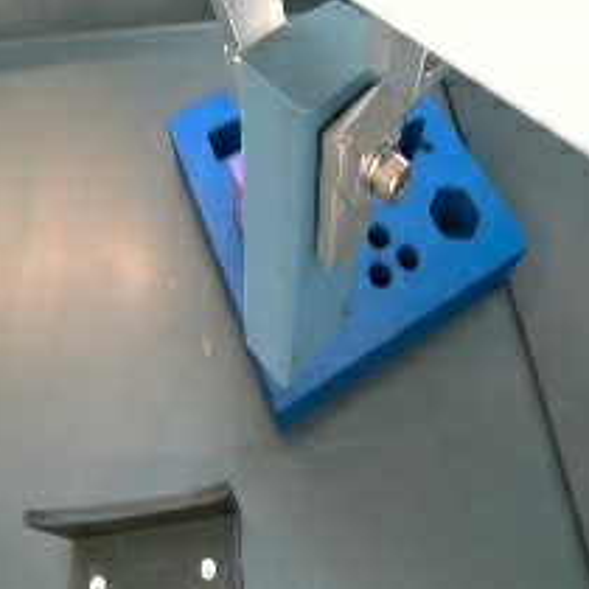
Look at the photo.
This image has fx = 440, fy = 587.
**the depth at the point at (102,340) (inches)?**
14.5 inches.

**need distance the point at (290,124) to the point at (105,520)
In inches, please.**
9.3 inches.

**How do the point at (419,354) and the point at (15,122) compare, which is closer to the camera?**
The point at (419,354).

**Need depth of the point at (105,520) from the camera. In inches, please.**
10.5 inches.

